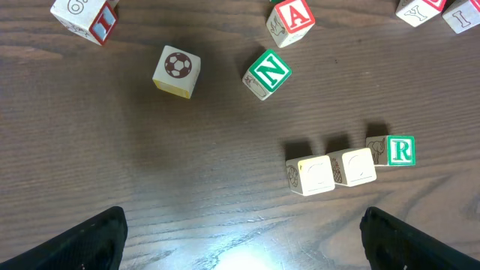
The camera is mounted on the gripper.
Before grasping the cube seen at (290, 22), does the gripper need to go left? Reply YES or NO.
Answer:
NO
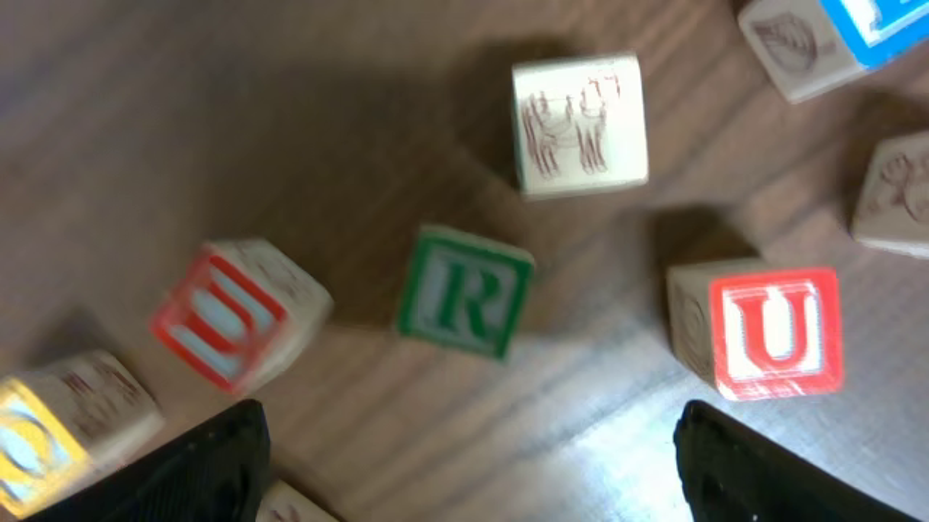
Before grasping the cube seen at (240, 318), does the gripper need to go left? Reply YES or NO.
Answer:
YES
